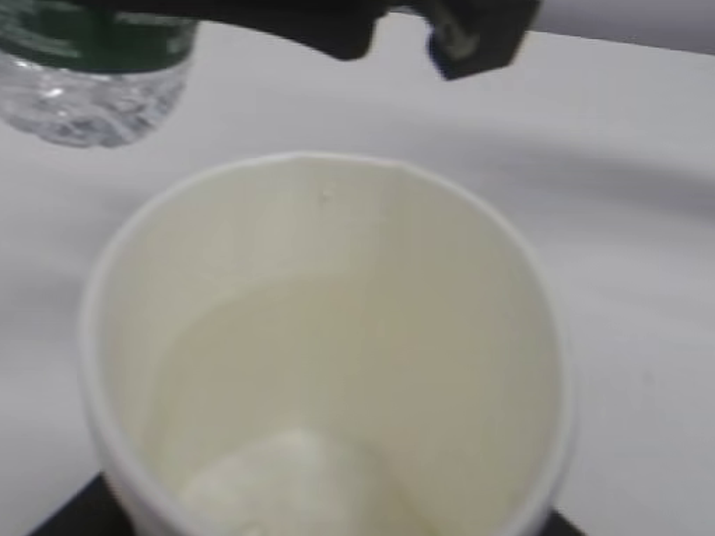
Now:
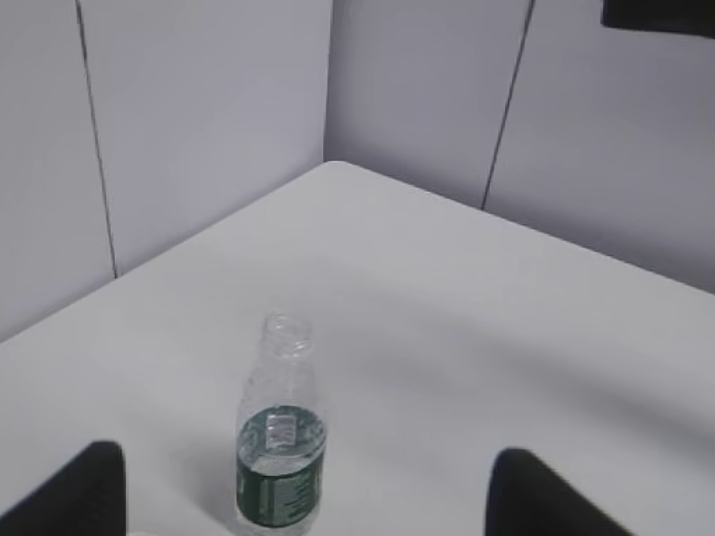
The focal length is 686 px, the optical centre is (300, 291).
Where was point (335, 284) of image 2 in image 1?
[264, 103]
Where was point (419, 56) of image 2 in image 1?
out of view
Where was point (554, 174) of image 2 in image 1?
out of view
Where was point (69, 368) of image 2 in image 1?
out of view
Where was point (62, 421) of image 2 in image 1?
out of view
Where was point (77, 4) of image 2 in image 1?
out of view
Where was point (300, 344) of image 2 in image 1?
out of view
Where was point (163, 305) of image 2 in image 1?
out of view
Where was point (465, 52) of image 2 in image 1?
out of view
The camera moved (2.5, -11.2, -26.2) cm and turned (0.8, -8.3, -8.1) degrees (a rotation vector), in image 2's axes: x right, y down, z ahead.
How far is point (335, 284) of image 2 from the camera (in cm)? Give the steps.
Match in image 1: (264, 103)
Lens distortion: small
With the camera's turn undone = (264, 103) rotated by (-0.8, 8.3, 8.1) degrees = (390, 116)
Parallax in y = 116 − 284 = -168 px
Pixels from centre = 116 − 291 = -175 px
Depth = (focal length × move down − pixels from centre × move ahead) ÷ parallax = (686 × (-11.2) − (-175) × (-26.2)) ÷ (-168) = (-7683.2 − 4585) ÷ (-168) = -12268.2 ÷ (-168) = 73.0 cm
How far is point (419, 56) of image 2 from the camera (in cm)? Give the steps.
Match in image 1: out of view, so can't triangulate
Estimated depth ≈ 86.5 cm
